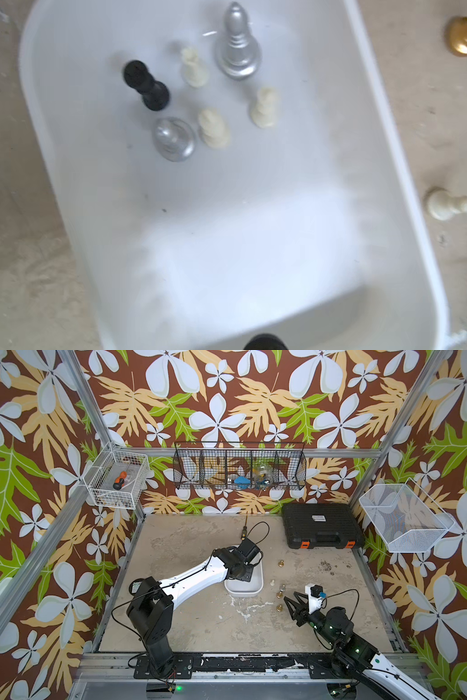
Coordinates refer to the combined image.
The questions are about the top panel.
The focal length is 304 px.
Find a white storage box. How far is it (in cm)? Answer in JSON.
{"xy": [377, 105], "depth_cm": 15.0}
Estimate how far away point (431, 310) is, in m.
0.154
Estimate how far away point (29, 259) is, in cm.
20.3
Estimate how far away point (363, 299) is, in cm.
21.1
